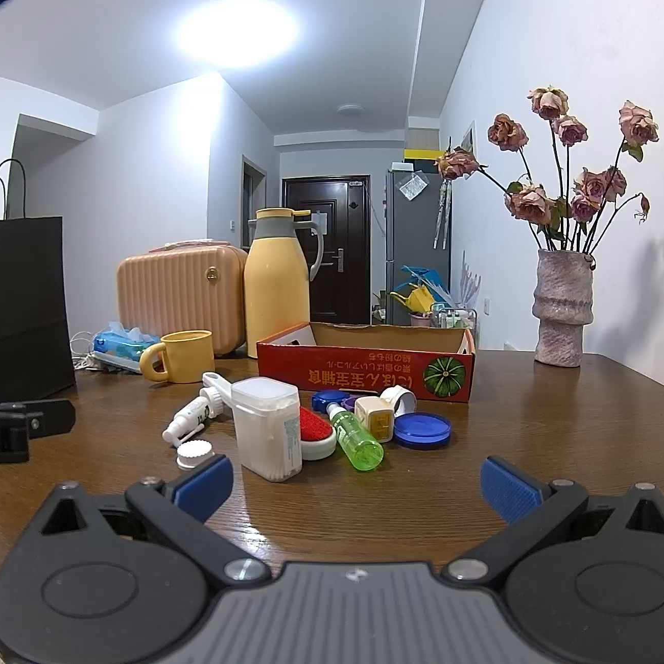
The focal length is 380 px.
Kindly provide the distance between the green bottle at x=357, y=440 and the white spray bottle at x=191, y=417.
A. 6.5 cm B. 11.7 cm C. 21.2 cm D. 38.5 cm
-> C. 21.2 cm
farther from camera: the red cardboard box at x=368, y=373 or the white spray bottle at x=191, y=417?
A. the white spray bottle B. the red cardboard box
-> B. the red cardboard box
So how far away from us is the green bottle at x=357, y=440 in this picture?
A. 64.0 cm B. 36.0 cm C. 113.5 cm
-> B. 36.0 cm
Set the gripper width for the blue lid at x=422, y=429: how wide is it?
A. 10.1 cm B. 4.2 cm C. 6.5 cm D. 2.7 cm
-> C. 6.5 cm
